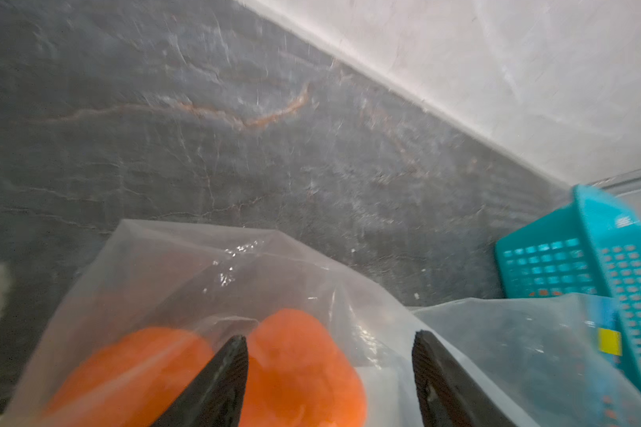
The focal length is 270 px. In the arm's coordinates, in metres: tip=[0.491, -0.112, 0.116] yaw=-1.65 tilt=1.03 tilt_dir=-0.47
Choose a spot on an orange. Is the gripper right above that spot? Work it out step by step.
Orange: pixel (304, 405)
Spot straight below the gripper: (253, 346)
Offset right in the picture ~ 0.011 m
Offset up in the picture ~ -0.022 m
Picture right, in the arm's axes = (cos(yaw), sin(yaw)) = (cos(-1.65), sin(-1.65)) = (-0.079, -0.997)
Picture up, in the arm's axes = (-sin(yaw), cos(yaw)) = (0.997, -0.079)
Move = offset right * picture right + offset up * picture up = 0.011 * (-0.079, -0.997) + (-0.022) * (0.997, -0.079) = (-0.023, -0.009) m
Goal = tip + move = (0.491, -0.112) + (-0.023, -0.009) = (0.468, -0.121) m
Distance to move = sqrt((-0.023)**2 + (-0.009)**2) = 0.025 m
Lined up (within 0.02 m)? 0.025 >= 0.02, so no
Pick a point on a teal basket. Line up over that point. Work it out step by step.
Teal basket: pixel (585, 250)
Spot straight below the gripper: (253, 346)
Offset right in the picture ~ 0.274 m
Offset up in the picture ~ 0.071 m
Picture right, in the arm's axes = (cos(yaw), sin(yaw)) = (cos(-1.65), sin(-1.65)) = (-0.079, -0.997)
Picture up, in the arm's axes = (-sin(yaw), cos(yaw)) = (0.997, -0.079)
Move = offset right * picture right + offset up * picture up = 0.274 * (-0.079, -0.997) + 0.071 * (0.997, -0.079) = (0.049, -0.279) m
Goal = tip + move = (0.491, -0.112) + (0.049, -0.279) = (0.540, -0.391) m
Distance to move = sqrt(0.049**2 + (-0.279)**2) = 0.283 m
Already lined up (within 0.02 m)? 0.283 >= 0.02, so no
